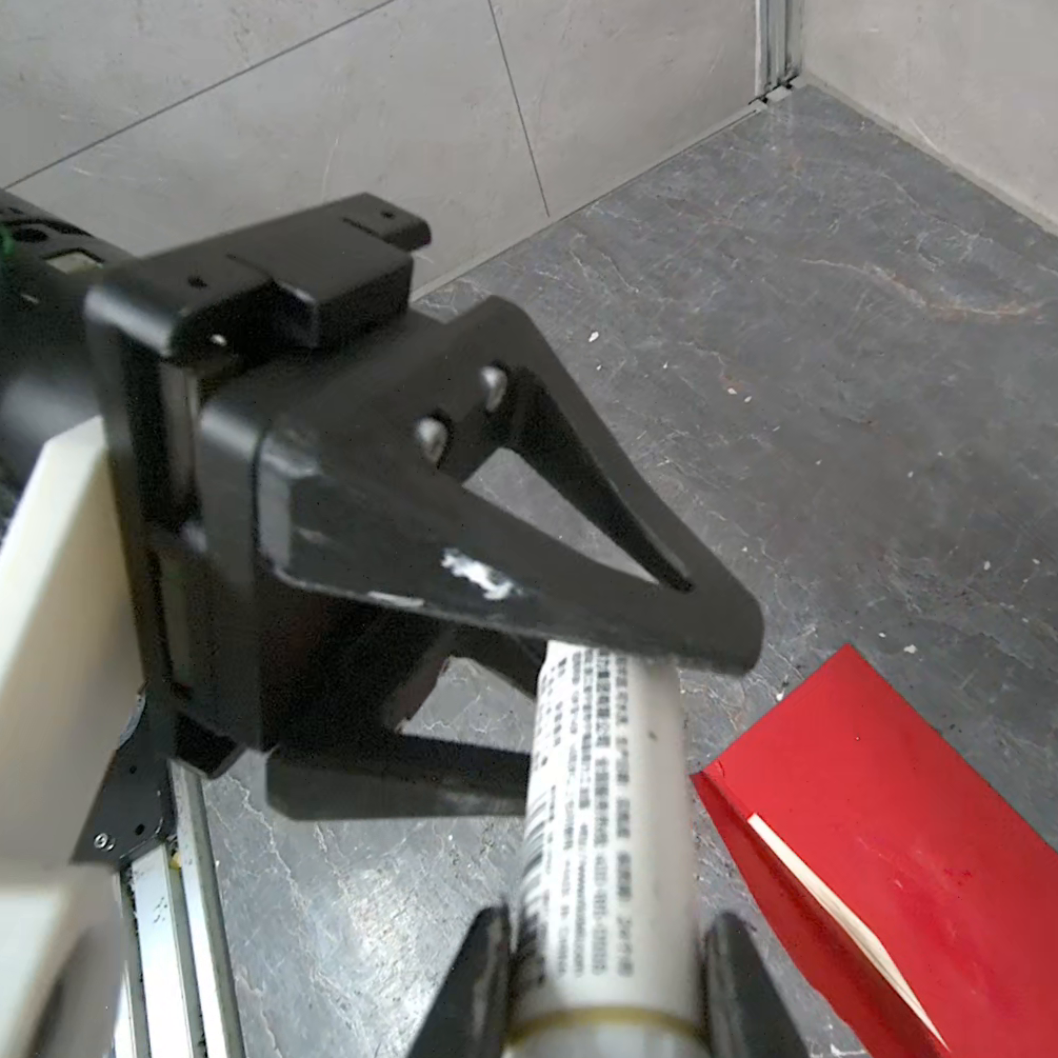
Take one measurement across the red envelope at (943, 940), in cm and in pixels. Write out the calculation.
Physical size ≈ 12.3 cm
Opposite edges: (854, 1029), (1043, 841)
Size in the image = √((1043 - 854)² + (1029 - 841)²) = 267 px
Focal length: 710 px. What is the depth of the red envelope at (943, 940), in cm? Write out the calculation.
Distance = focal length · physical size / size in the image = 710 · 12.3 / 267 = 32.7 cm
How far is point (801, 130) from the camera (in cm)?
66.6
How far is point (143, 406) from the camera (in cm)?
10.5
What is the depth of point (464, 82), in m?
0.63
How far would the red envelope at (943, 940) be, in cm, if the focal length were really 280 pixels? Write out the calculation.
Distance = focal length · physical size / size in the image = 280 · 12.3 / 267 = 12.9 cm
